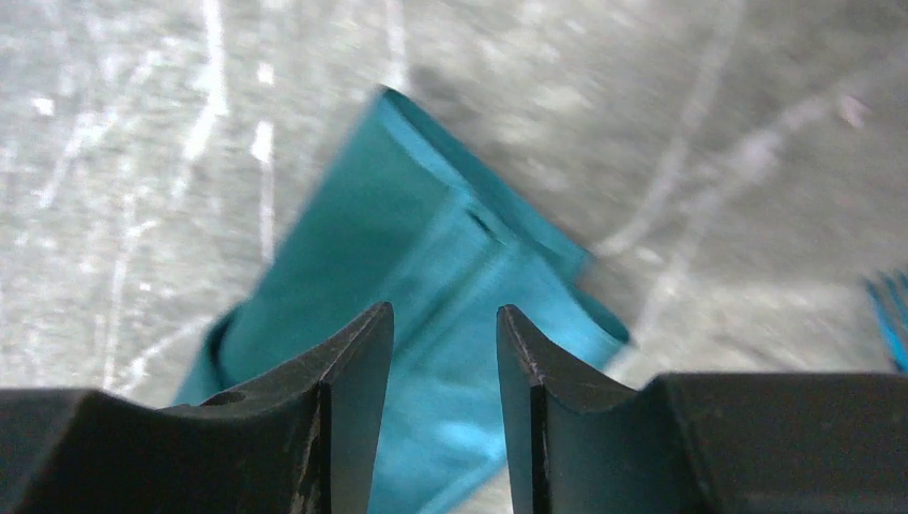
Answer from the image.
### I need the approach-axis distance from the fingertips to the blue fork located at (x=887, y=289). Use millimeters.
18 mm

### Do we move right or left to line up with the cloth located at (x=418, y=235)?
left

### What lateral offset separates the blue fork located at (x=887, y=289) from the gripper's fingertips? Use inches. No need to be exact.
6 in right

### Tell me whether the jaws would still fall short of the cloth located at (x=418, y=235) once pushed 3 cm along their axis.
yes

